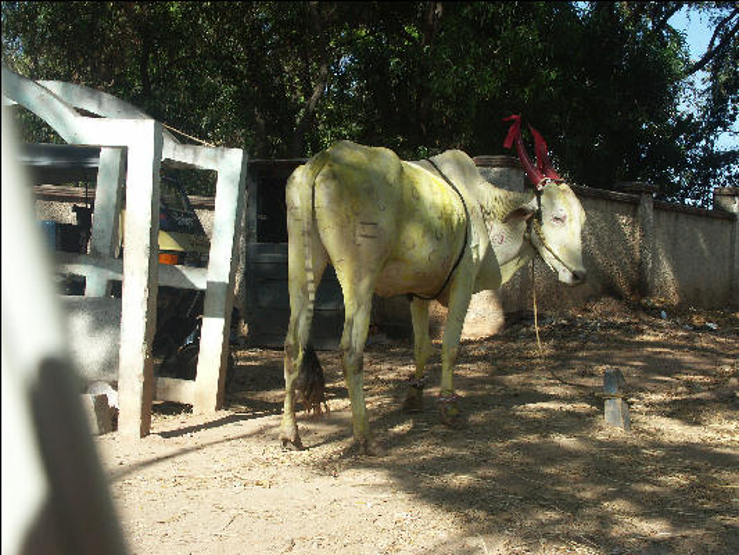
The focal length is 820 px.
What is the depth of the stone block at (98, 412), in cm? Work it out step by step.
Opposite edges: (92, 394), (105, 434)
Actual span ~ 23.9 cm
Span in the image = sqrt((105 - 92)**2 + (434 - 394)**2) = 42 px
Distance = focal length * actual span / span in the image = 820 * 23.9 / 42 = 466.6 cm
